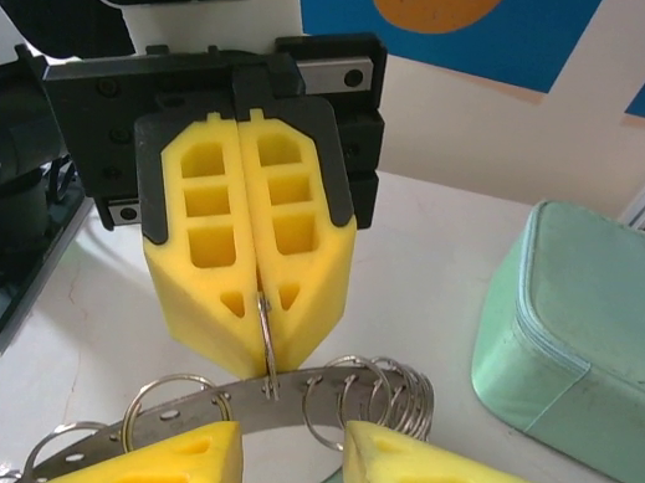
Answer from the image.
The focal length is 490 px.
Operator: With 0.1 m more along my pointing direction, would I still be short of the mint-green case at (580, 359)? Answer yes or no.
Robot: Yes.
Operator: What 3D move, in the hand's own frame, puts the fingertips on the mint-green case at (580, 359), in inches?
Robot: Shift 7.6 in to the right, 4.9 in down and 7.7 in forward.
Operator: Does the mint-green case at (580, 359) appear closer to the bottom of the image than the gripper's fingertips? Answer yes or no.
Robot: No.
